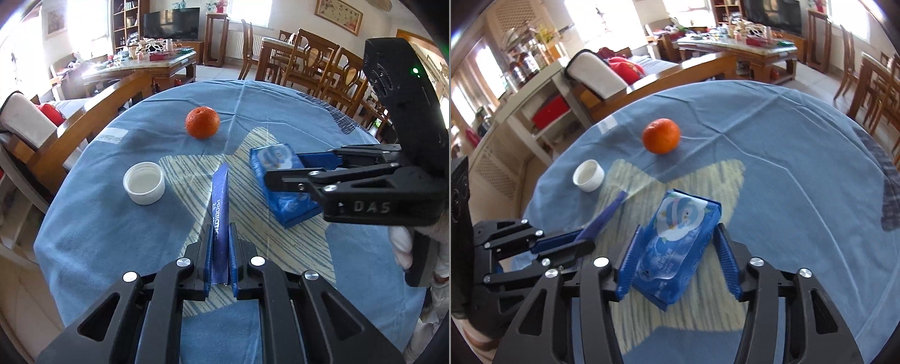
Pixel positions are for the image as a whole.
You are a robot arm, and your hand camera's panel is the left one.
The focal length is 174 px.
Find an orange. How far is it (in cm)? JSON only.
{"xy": [203, 122], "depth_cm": 18.2}
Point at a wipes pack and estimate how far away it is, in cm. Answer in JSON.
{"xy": [276, 159], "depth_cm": 15.7}
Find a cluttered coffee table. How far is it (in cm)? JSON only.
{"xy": [145, 61], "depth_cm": 135.0}
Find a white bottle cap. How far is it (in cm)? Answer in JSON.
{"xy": [143, 182], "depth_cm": 14.1}
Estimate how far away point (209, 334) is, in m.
0.085
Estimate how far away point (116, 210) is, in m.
0.130
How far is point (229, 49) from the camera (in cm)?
255.8
